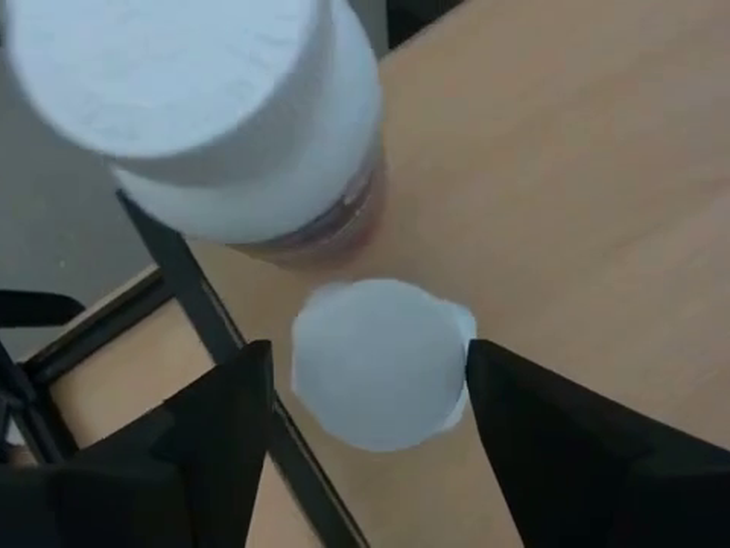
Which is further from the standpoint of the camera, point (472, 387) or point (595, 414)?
point (472, 387)

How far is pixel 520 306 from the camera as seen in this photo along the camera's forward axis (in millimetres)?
189

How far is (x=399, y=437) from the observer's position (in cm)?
11.1

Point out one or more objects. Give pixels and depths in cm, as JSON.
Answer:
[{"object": "larger white bottle", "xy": [201, 105], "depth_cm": 7.0}]

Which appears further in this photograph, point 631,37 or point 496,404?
point 631,37

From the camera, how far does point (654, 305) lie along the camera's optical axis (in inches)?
7.36

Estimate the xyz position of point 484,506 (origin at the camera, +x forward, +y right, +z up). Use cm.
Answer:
(18.4, 4.4, -8.5)

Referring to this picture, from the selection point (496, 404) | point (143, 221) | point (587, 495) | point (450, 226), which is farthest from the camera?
point (450, 226)

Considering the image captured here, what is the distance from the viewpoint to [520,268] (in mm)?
190

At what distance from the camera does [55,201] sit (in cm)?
123.9

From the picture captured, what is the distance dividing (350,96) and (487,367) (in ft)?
0.194

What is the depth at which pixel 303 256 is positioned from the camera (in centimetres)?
15.0

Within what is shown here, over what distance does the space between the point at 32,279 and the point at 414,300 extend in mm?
1424

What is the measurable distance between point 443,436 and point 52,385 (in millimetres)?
307

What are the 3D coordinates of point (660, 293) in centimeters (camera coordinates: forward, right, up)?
(18.7, 10.7, -0.7)

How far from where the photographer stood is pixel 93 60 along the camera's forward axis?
7.0 centimetres

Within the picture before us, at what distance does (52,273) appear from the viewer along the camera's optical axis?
1.224 m

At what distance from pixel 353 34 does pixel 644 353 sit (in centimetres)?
15.5
